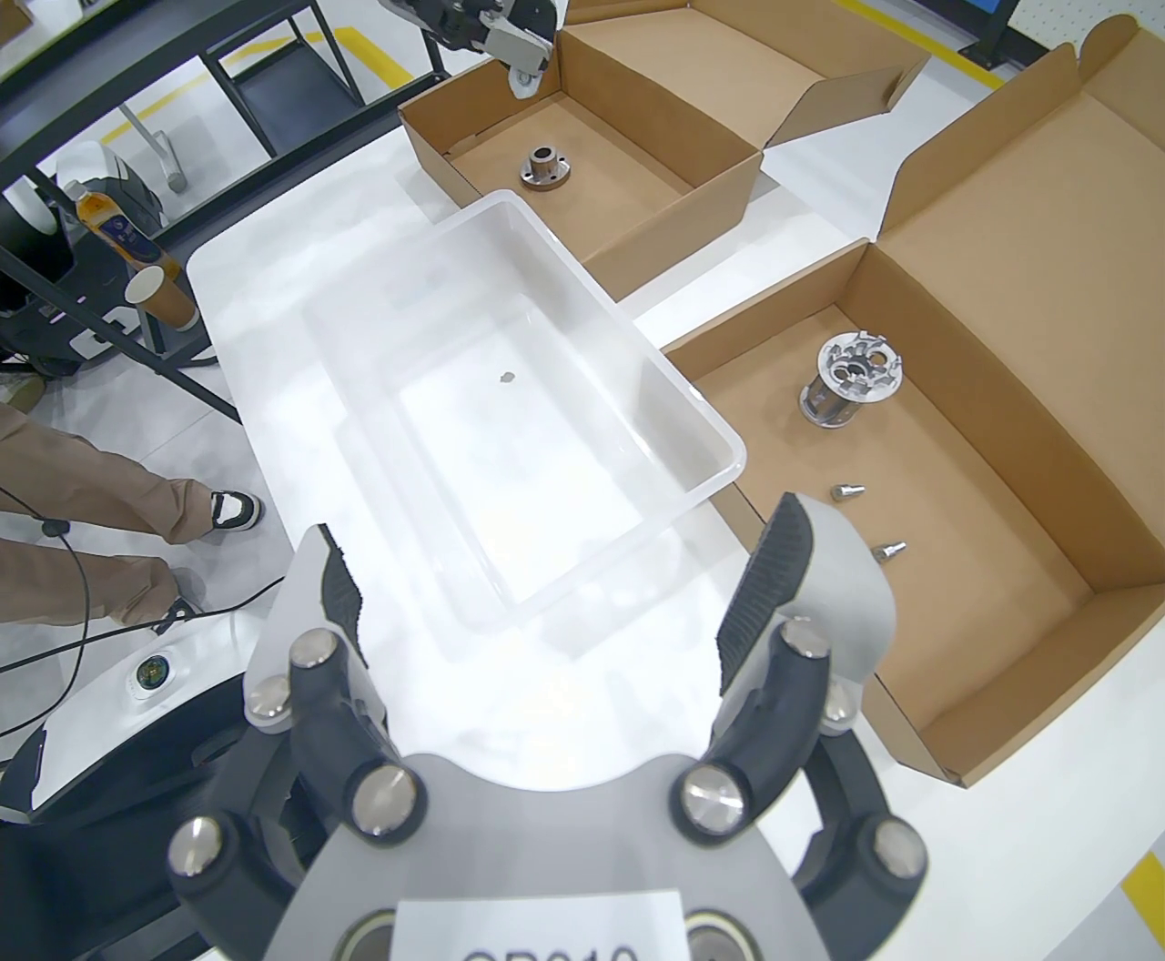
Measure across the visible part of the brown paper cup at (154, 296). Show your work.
Actual size: about 11.3 cm
Opposite edges: (135, 275), (185, 330)
Apparent size = sqrt((185 - 135)^2 + (330 - 275)^2) = 74 px
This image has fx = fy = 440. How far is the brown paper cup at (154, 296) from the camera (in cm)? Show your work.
Depth = focal length * actual size / apparent size = 440 * 11.3 / 74 = 67.2 cm
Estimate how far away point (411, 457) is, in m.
0.386
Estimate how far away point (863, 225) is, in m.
1.157
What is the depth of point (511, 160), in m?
0.493
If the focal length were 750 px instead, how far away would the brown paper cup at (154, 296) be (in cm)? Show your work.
Depth = focal length * actual size / apparent size = 750 * 11.3 / 74 = 114.5 cm
